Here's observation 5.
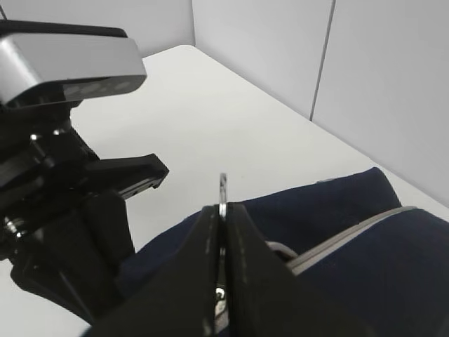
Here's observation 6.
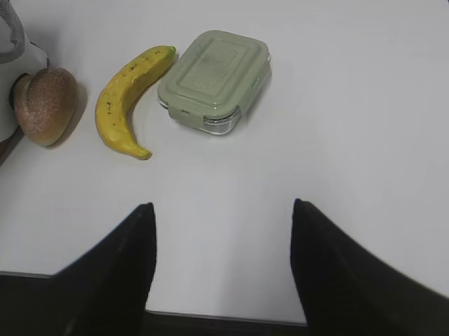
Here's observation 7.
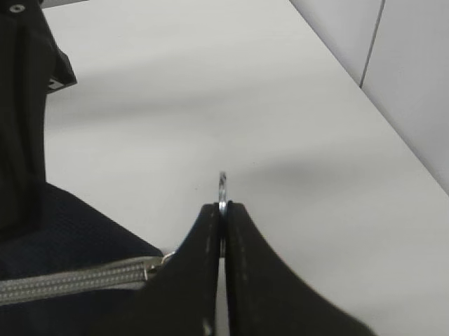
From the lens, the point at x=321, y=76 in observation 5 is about 593 millimetres away.
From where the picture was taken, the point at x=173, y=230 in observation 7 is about 319 millimetres away.
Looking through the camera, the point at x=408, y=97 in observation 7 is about 362 millimetres away.
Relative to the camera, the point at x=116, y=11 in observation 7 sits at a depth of 655 millimetres.
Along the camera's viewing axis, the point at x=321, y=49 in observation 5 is 571 millimetres out.
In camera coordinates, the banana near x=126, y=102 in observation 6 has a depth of 439 millimetres.
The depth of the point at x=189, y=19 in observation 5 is 906 millimetres.
